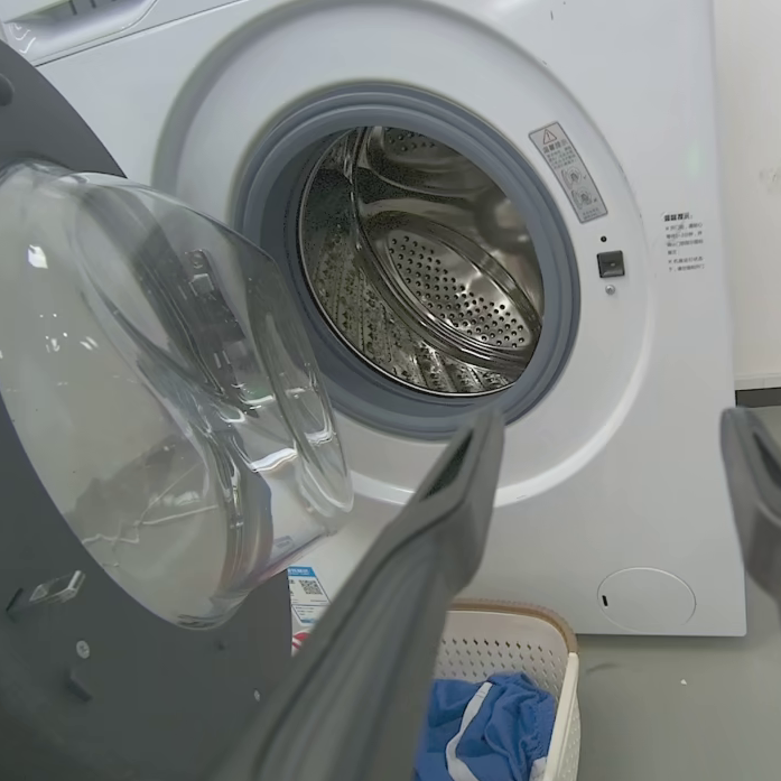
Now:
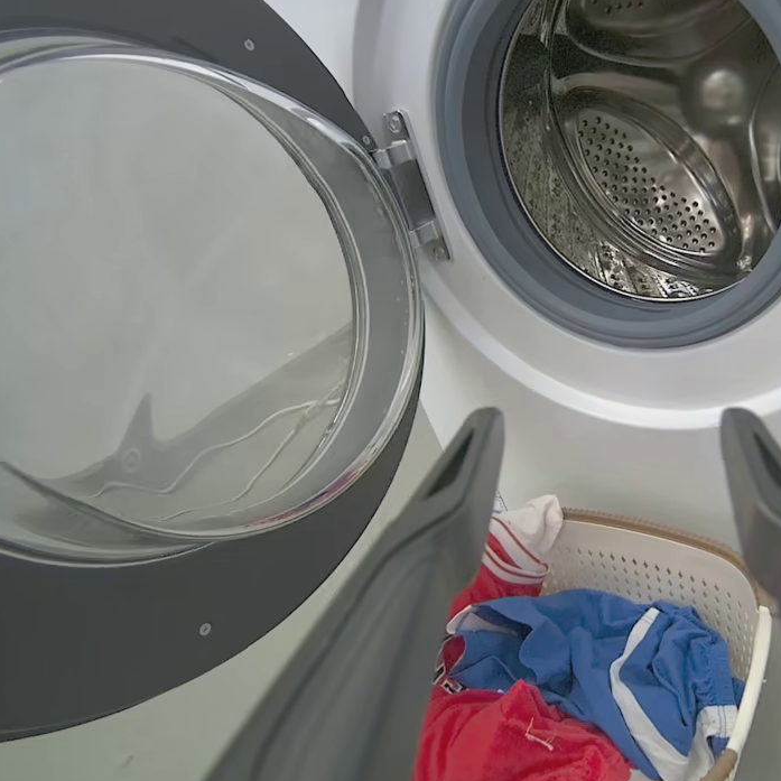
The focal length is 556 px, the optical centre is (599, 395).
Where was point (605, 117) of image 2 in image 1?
[412, 236]
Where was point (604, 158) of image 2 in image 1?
[416, 270]
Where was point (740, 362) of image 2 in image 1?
[529, 443]
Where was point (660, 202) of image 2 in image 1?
[471, 306]
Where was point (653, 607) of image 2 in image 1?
[487, 682]
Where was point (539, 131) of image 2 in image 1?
[350, 250]
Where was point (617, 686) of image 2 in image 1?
[453, 763]
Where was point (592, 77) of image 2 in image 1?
[396, 203]
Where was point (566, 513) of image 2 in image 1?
hidden
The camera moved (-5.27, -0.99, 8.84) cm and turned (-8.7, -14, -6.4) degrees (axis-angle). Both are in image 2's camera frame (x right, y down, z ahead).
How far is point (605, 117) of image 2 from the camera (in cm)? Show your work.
Same point in image 1: (412, 236)
Lens distortion: small
With the camera's turn undone = (412, 236) rotated by (8.7, 14, 6.4) degrees = (571, 137)
Disparity in x = 571 − 605 = -34 px
Pixels from centre = 571 − 599 = -28 px
Depth = (focal length × move right − pixels from centre × move ahead) ÷ disparity = (556 × (-5.27) − (-28) × 8.84) ÷ (-34) = (-2930.12 − (-247.52)) ÷ (-34) = -2682.6 ÷ (-34) = 78.9 cm
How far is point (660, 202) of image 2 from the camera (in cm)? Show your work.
Same point in image 1: (471, 306)
Lens distortion: small
With the camera's turn undone = (471, 306) rotated by (8.7, 14, 6.4) degrees = (622, 213)
Disparity in x = 622 − 660 = -38 px
Pixels from centre = 622 − 599 = 23 px
Depth = (focal length × move right − pixels from centre × move ahead) ÷ disparity = (556 × (-5.27) − 23 × 8.84) ÷ (-38) = (-2930.12 − 203.32) ÷ (-38) = -3133.44 ÷ (-38) = 82.5 cm
